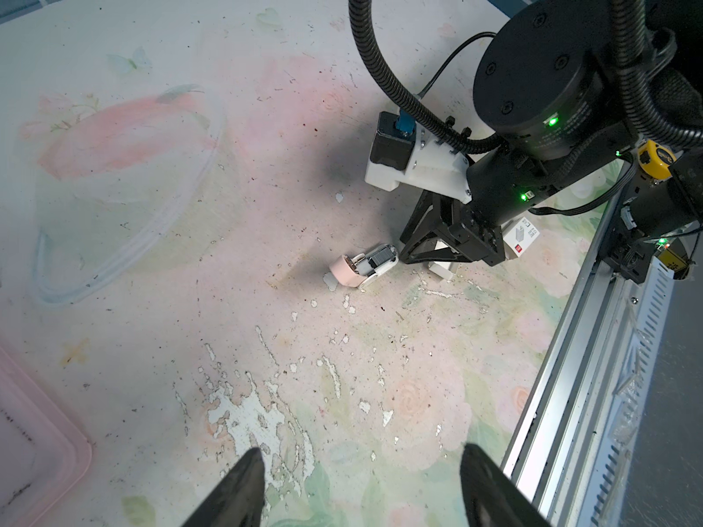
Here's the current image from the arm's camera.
The fingertips would come level with the pink tray at <19, 451> after a forward move of 3 inches.
With respect to the gripper tips, the lateral displacement of the pink tray at <19, 451> is 10 inches to the left.
